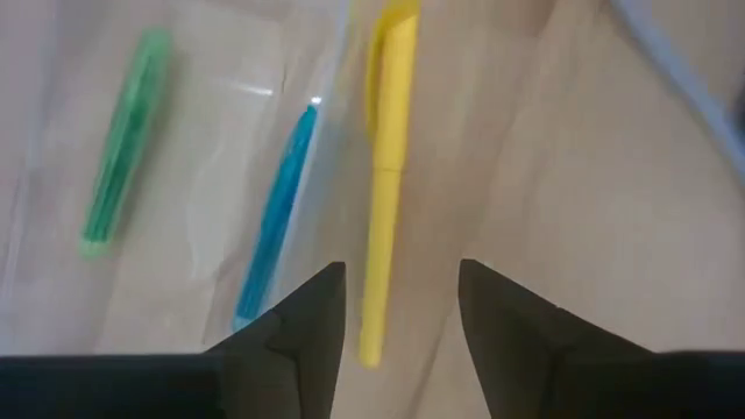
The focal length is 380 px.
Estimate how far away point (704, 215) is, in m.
0.14
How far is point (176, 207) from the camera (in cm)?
14.9
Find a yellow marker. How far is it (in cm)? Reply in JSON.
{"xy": [385, 175], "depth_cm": 13.1}
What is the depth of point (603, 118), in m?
0.14
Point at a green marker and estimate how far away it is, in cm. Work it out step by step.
Position in the image: (120, 140)
Opposite edges: (90, 250), (163, 31)
Apparent span = √((163 − 90)² + (250 − 31)²) = 231 px
Actual span ≈ 9.3 cm
Depth = focal length × actual span ÷ apparent span = 380 × 9.3 ÷ 231 = 15.3 cm
